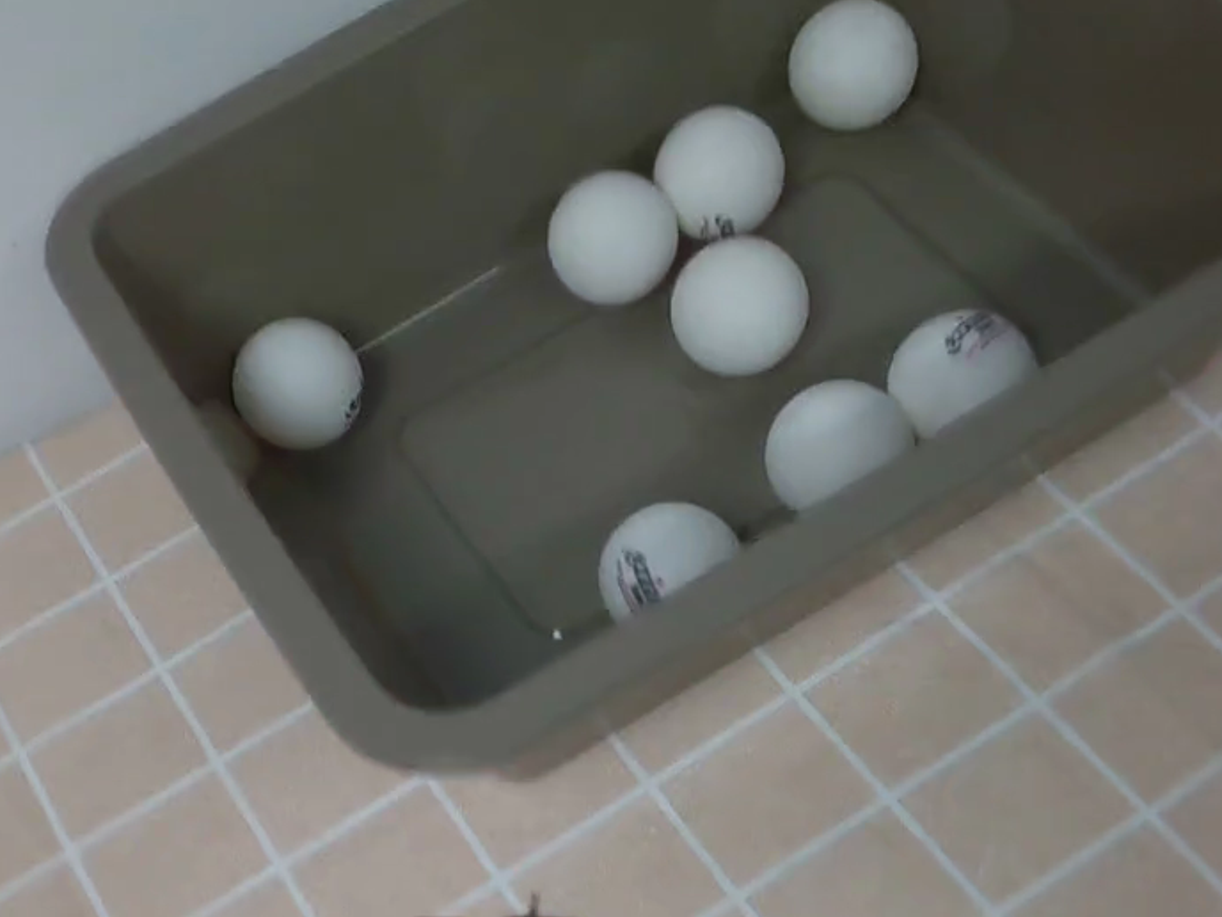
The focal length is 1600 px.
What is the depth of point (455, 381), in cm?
50.6
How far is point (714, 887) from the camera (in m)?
0.405
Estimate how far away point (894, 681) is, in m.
0.425
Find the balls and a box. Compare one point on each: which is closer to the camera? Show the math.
Balls: pixel (737, 306), depth: about 46.4 cm
Box: pixel (418, 720), depth: about 34.3 cm
Depths: 34.3 < 46.4
Closer: box
